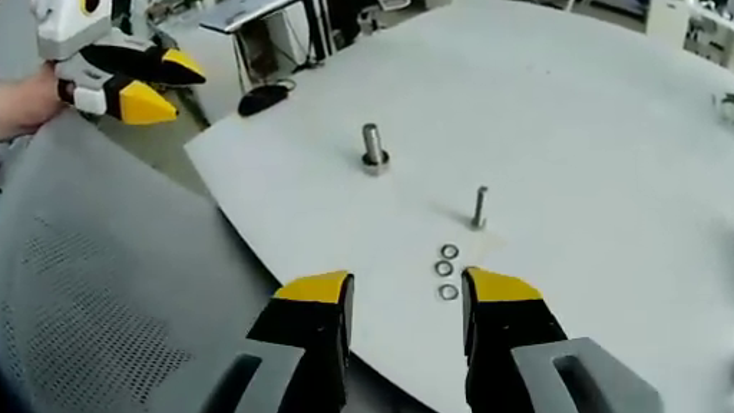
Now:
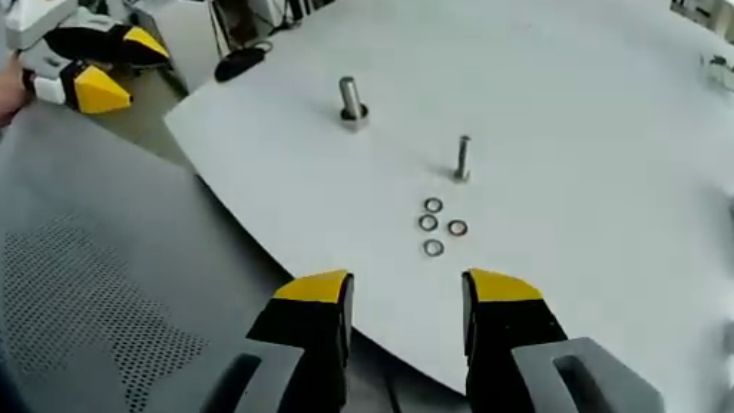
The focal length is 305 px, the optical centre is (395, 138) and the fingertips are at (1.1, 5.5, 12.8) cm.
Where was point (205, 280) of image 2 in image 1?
[222, 308]
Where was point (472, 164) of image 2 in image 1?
[488, 212]
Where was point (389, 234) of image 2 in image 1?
[406, 278]
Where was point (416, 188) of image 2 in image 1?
[433, 235]
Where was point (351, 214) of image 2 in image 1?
[370, 257]
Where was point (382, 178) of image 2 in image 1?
[401, 224]
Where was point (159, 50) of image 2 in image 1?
[198, 72]
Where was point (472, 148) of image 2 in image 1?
[489, 197]
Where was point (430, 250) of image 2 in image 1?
[445, 294]
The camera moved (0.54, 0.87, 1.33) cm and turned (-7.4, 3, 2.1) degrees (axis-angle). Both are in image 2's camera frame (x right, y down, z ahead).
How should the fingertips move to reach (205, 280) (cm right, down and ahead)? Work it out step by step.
In image 1: (222, 308)
Lens distortion: too large to triangulate
Estimated depth ≈ 23.9 cm
Right of the camera ≈ -19.2 cm
Down from the camera ≈ 14.4 cm
From the fingertips = (right, down, depth) − fingertips = (-19.2, 14.4, 23.9) − (1.1, 5.5, 12.8) = (-20.3, 8.9, 11.1) cm
Would the fingertips close on that exact spot? no
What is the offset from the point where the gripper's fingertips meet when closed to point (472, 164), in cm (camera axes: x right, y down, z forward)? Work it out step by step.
In image 1: (488, 212)
Lens distortion: small
With the camera's turn undone = (488, 212) rotated by (7.4, -3, -2.1) degrees = (471, 168)
Shift in y = 168 − 164 = 4 px, too small to triangulate
Estimated depth ≈ 31.5 cm
Right of the camera ≈ 8.2 cm
Down from the camera ≈ 2.7 cm
From the fingertips = (right, down, depth) − fingertips = (8.2, 2.7, 31.5) − (1.1, 5.5, 12.8) = (7.1, -2.8, 18.7) cm
Would the fingertips close on that exact spot? no
